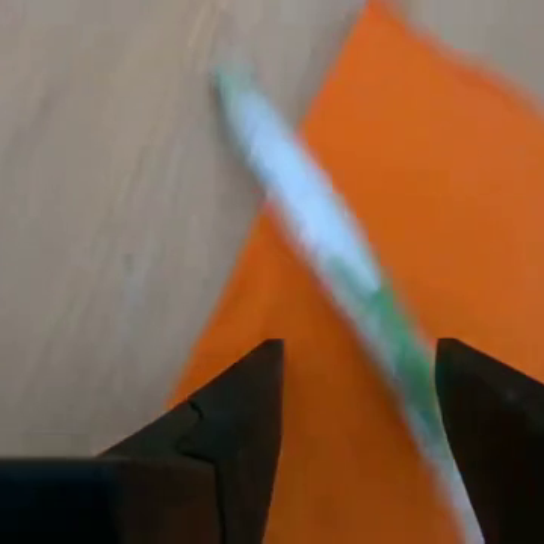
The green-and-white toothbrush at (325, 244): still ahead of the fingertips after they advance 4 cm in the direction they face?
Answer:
no
